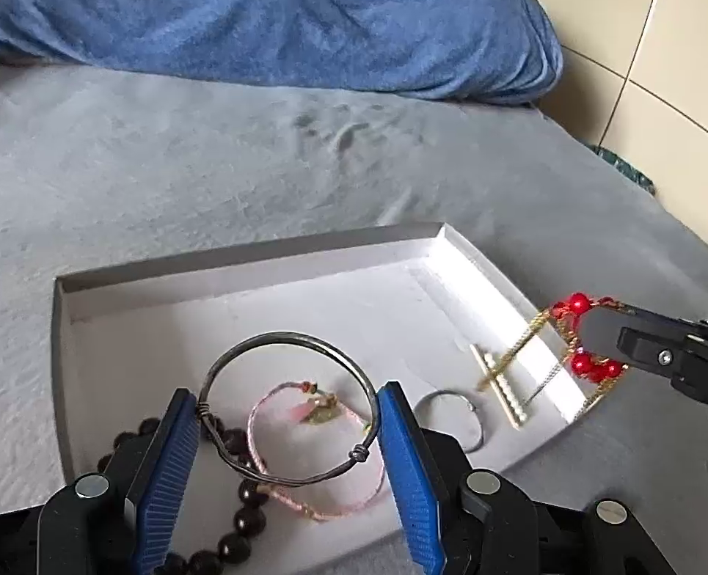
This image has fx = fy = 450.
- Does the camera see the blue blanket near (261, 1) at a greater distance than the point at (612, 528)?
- yes
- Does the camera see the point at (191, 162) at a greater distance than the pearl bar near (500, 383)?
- yes
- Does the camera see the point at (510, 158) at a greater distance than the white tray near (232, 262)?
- yes
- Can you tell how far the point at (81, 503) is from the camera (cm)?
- 6.2 centimetres
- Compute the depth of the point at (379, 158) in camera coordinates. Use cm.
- 52.1 centimetres
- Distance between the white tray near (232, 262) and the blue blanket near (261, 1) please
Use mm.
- 639 millimetres
